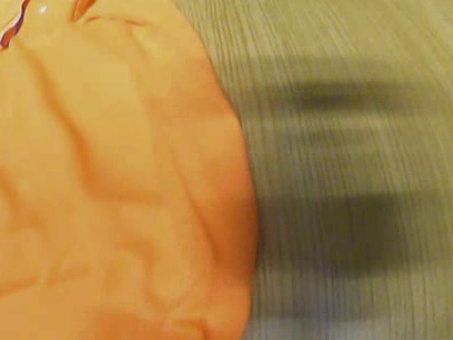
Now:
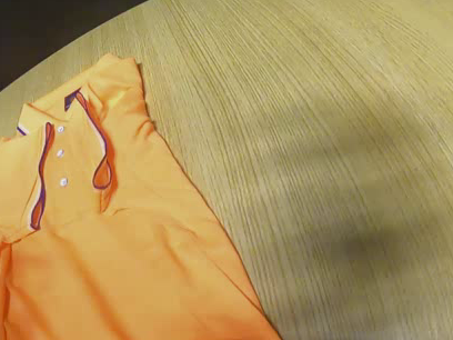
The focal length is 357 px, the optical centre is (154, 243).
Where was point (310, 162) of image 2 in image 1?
out of view
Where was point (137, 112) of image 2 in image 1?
out of view
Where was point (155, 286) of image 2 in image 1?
[107, 69]
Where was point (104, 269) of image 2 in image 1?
[60, 63]
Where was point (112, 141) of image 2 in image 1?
out of view
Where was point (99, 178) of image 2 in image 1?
out of view
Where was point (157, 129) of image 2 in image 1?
out of view
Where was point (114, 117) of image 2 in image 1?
out of view
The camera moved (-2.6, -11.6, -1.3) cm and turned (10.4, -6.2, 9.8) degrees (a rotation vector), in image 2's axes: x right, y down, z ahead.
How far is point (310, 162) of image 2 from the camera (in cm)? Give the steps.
Same point in image 1: out of view, so can't triangulate
Depth ≈ 21.9 cm
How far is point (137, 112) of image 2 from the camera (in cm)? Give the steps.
Same point in image 1: out of view, so can't triangulate
Depth ≈ 30.1 cm
